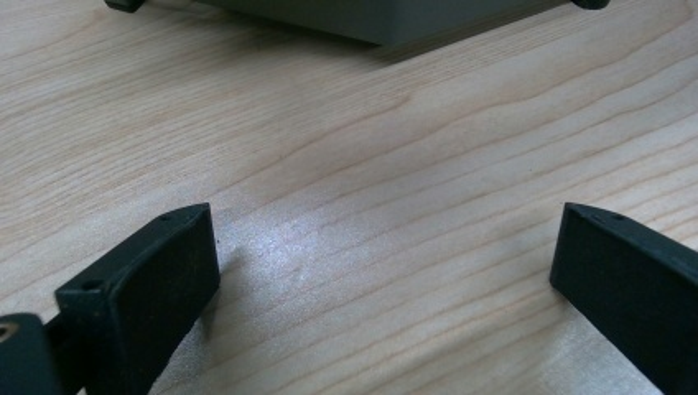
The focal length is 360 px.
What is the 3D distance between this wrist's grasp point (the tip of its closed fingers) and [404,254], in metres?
0.020

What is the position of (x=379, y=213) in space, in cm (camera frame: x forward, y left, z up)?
(13.2, -1.1, -0.6)

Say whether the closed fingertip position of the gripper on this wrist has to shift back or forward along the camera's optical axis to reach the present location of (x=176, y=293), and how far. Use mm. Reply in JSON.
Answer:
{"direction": "back", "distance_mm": 37}

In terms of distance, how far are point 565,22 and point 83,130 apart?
0.734 ft

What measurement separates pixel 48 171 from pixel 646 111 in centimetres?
24.5

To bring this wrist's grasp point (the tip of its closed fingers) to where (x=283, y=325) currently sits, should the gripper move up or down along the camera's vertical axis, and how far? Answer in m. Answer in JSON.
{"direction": "down", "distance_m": 0.034}

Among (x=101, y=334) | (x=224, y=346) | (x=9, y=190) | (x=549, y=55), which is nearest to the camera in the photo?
(x=101, y=334)

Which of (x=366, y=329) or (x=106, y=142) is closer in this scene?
(x=366, y=329)

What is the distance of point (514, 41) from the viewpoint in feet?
0.549

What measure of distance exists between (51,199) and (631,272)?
181 millimetres

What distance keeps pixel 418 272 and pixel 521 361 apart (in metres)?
0.041

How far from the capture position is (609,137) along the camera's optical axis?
0.146 meters

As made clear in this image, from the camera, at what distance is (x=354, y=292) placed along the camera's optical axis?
120 mm

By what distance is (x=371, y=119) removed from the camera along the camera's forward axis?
0.149 meters

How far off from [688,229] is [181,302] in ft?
0.553

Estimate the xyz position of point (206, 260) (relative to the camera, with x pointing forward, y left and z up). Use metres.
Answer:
(0.088, 0.035, -0.016)

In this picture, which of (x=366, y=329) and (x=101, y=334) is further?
(x=366, y=329)

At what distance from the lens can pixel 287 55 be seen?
16.3 cm

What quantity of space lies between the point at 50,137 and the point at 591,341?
0.702 ft

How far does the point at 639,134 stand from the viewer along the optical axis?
0.146 m

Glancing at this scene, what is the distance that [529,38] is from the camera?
0.168 m

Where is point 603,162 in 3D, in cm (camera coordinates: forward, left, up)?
(14.1, -10.1, 1.4)

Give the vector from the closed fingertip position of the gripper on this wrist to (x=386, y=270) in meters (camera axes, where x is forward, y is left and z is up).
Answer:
(0.010, -0.003, -0.018)

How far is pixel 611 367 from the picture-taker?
4.38 inches

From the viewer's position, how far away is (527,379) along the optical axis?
0.361 ft

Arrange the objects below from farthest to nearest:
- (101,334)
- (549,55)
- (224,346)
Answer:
(549,55), (224,346), (101,334)

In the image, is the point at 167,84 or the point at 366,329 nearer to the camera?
the point at 366,329
